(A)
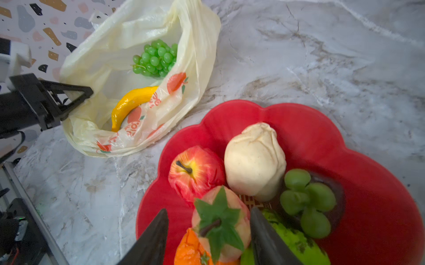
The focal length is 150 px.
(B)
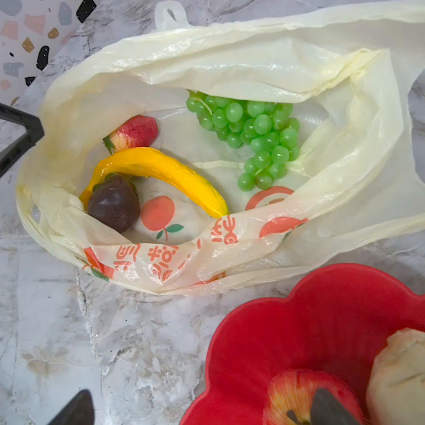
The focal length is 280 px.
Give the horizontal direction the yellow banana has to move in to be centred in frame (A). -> right
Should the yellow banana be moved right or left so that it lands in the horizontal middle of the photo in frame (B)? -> right
